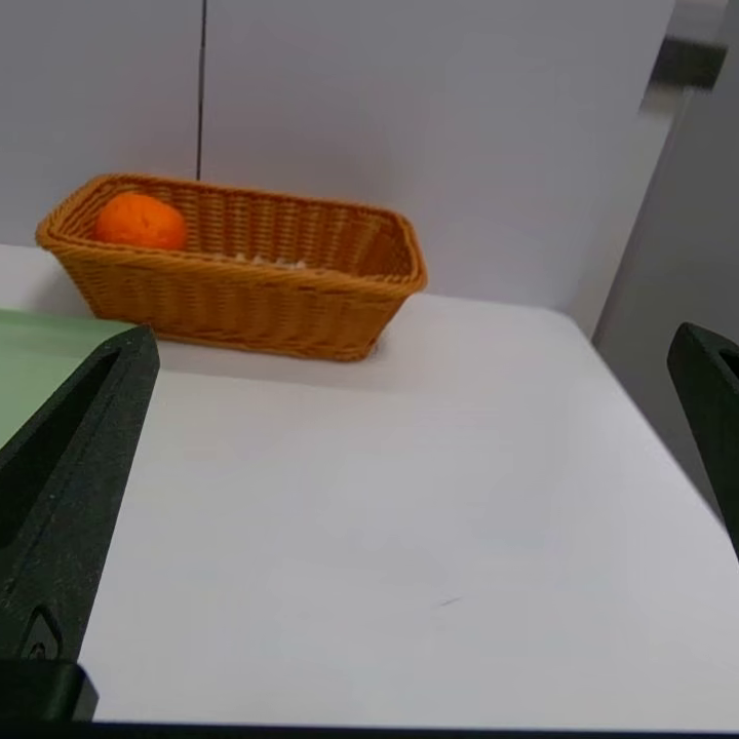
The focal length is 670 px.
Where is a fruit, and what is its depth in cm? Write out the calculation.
Position in the image: (138, 223)
Edge pixels: (97, 214), (186, 225)
Apparent size = √((186 − 97)² + (225 − 214)²) = 90 px
True size ≈ 7.0 cm
Depth = focal length × true size ÷ apparent size = 670 × 7.0 ÷ 90 = 52.1 cm
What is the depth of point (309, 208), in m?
0.634
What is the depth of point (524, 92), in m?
0.607
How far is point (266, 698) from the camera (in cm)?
28.9
